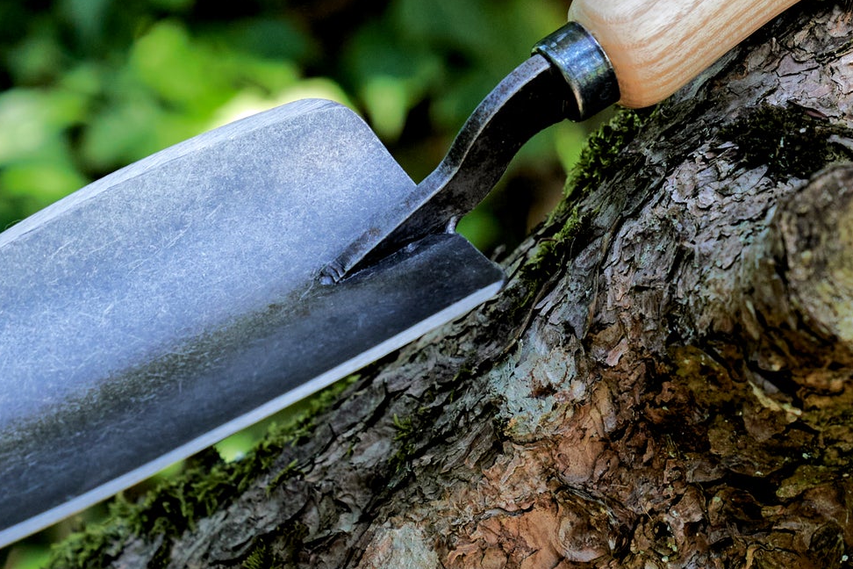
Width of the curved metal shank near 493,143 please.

The curved metal shank near 493,143: about 1.4 cm.

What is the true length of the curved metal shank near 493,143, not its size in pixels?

Roughly 8.5 cm at its longest.

